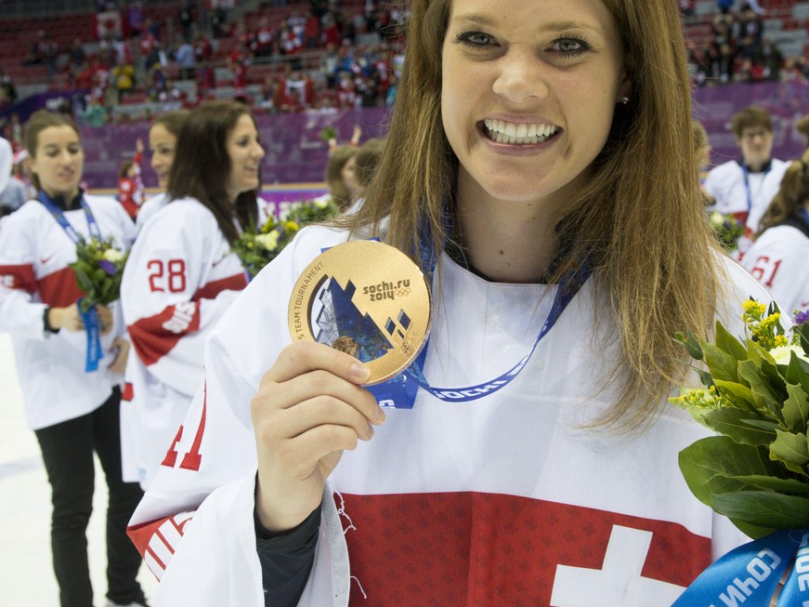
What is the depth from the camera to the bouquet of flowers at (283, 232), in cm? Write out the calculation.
Edges: (242, 265), (332, 199)
Actual span across the view: about 35.7 cm
Span in the image = sqrt((332 - 242)^2 + (265 - 199)^2) = 112 px
Focal length: about 1100 px
Distance = focal length * actual span / span in the image = 1100 * 35.7 / 112 = 350.6 cm
